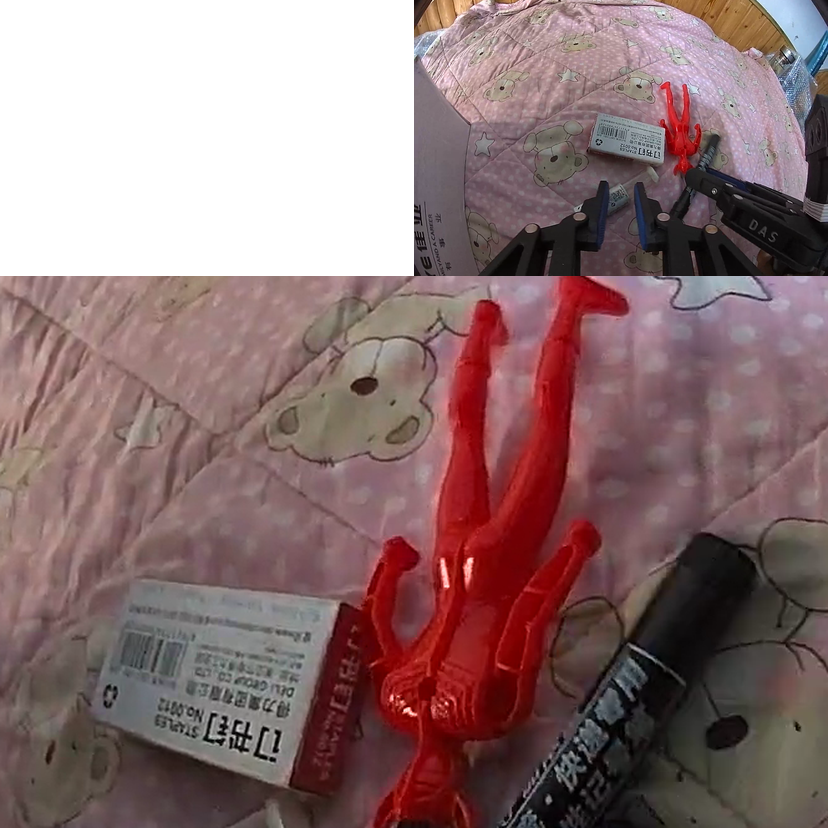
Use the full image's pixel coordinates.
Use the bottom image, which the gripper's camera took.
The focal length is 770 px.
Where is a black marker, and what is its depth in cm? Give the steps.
Location: (604, 718)
Endpoints: (544, 763), (613, 809)
Span in the image = sqrt((613 - 544)^2 + (809 - 763)^2) = 83 px
Real span: about 1.4 cm
Distance from the camera = focal length * real span / span in the image = 770 * 1.4 / 83 = 13.0 cm
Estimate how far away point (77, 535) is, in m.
0.217
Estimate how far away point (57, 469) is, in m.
0.238
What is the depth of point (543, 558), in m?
0.146
